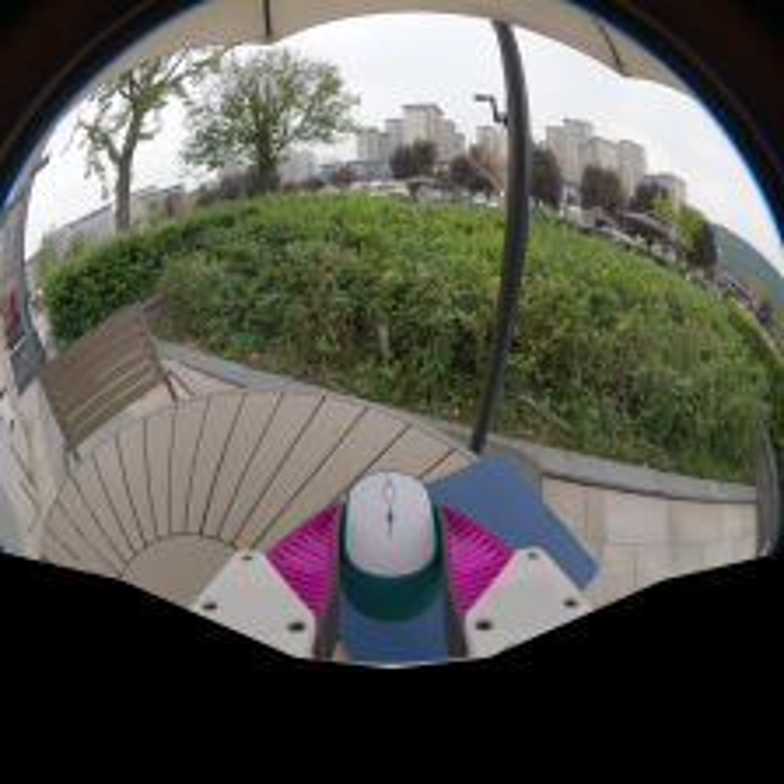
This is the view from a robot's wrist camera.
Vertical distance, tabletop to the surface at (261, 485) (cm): 0
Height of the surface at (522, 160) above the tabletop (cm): 39
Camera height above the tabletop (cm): 29
